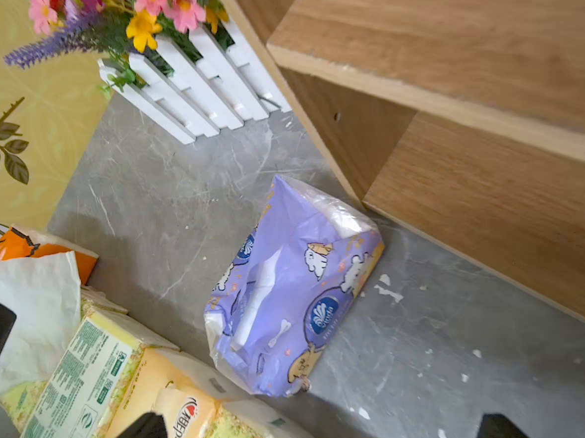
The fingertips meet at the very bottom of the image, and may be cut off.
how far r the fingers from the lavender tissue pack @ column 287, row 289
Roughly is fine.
I'd put it at 17 cm.
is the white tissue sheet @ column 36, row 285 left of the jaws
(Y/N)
Y
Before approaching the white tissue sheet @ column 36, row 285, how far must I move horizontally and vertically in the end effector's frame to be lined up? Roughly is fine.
The sideways and vertical offset from the gripper's axis to the white tissue sheet @ column 36, row 285 is 28 cm to the left and 10 cm down.
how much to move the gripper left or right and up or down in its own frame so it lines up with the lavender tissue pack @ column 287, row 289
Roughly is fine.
Go 2 cm to the left and 6 cm down.
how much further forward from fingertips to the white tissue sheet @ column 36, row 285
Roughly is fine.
21 cm along the approach axis.
